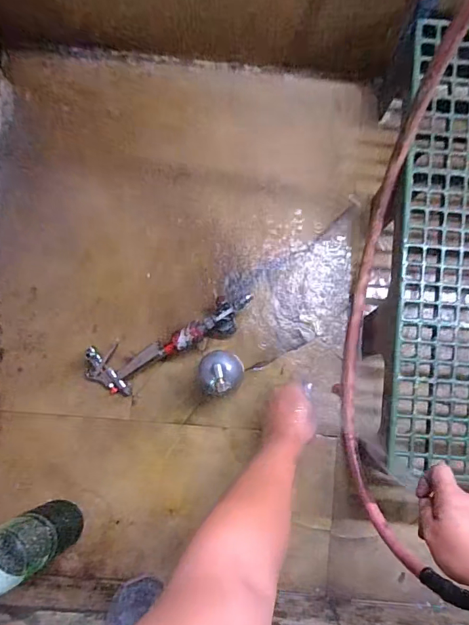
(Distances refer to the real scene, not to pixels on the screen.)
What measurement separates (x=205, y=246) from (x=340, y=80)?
367 millimetres

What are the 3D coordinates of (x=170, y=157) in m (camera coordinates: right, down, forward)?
(-0.104, -0.246, 0.759)

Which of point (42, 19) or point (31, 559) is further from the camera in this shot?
point (42, 19)

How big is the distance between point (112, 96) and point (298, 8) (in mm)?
320

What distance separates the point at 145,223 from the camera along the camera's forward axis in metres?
0.736

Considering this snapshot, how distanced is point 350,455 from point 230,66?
68.1 cm

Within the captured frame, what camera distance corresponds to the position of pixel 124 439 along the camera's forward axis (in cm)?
66.4

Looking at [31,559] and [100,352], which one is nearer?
[31,559]

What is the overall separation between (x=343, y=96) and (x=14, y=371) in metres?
0.722

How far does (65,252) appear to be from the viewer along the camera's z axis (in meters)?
0.742

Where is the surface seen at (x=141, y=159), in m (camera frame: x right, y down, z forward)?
(-0.152, -0.243, 0.762)

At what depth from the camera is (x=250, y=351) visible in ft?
2.244

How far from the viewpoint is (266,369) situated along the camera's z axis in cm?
67.9

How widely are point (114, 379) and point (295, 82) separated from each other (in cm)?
58.3

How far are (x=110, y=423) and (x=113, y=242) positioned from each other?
0.992ft

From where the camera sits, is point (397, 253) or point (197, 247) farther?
point (197, 247)

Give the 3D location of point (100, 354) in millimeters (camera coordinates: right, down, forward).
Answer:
(-217, 76, 683)

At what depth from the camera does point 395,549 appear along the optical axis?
0.500m

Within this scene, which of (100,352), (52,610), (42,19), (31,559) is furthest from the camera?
(42,19)

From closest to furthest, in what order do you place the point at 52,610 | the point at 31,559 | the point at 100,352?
the point at 31,559 < the point at 52,610 < the point at 100,352

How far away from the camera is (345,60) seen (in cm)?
75.0

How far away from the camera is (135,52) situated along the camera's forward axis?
79.5 centimetres

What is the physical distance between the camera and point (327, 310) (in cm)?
69.7
